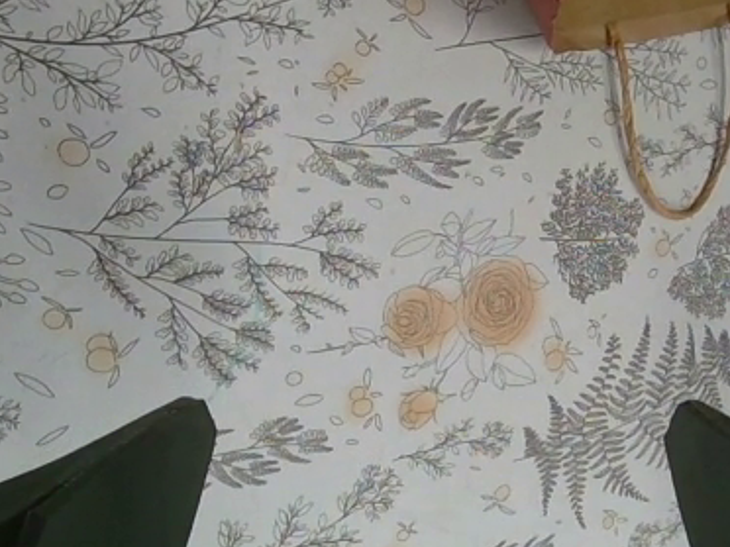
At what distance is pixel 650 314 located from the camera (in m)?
0.368

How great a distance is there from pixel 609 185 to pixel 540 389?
0.100 metres

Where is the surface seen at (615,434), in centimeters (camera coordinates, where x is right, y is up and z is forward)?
(12.6, -8.1, 37.0)

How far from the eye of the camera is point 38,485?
0.102m

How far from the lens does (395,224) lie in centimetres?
30.6

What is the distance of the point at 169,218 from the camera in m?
0.273

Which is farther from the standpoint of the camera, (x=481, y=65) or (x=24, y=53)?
(x=481, y=65)

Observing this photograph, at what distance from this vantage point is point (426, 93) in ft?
0.998

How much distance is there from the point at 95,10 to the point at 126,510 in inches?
7.50

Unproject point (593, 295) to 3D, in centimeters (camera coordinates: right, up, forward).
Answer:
(10.8, -1.0, 35.2)

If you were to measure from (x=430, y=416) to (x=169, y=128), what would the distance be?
155mm

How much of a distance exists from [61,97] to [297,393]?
0.131 metres

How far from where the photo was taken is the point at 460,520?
33.9cm

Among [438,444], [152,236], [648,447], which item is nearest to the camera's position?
[152,236]

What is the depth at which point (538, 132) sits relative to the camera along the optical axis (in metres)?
0.327

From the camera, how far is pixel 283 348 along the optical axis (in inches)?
11.63

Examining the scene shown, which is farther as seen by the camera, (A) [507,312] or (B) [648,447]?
(B) [648,447]

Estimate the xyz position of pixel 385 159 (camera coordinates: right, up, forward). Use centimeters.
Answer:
(0.9, 4.4, 30.1)

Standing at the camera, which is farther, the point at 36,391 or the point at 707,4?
the point at 707,4

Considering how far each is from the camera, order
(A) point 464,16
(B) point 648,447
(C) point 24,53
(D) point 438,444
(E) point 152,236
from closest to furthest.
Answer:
(C) point 24,53 < (E) point 152,236 < (A) point 464,16 < (D) point 438,444 < (B) point 648,447

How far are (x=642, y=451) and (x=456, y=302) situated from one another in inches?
5.68

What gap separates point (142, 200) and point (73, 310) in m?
0.043

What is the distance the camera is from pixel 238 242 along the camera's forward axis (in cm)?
28.3
